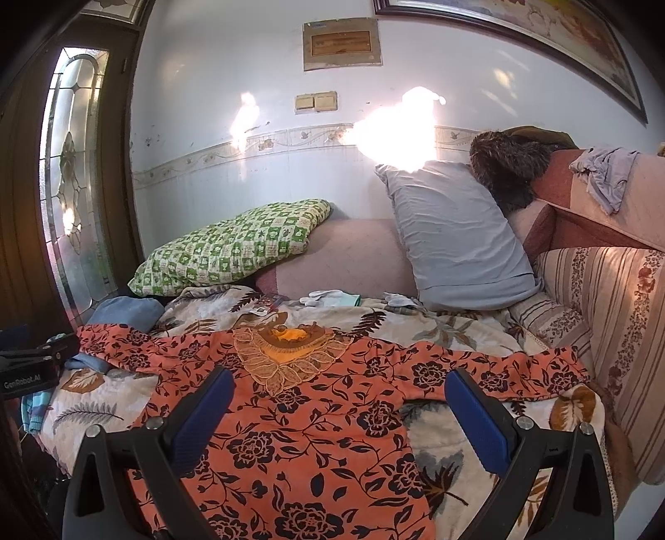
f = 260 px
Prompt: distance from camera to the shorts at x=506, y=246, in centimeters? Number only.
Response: not in view

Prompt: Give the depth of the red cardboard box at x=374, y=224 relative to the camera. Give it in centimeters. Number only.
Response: not in this picture

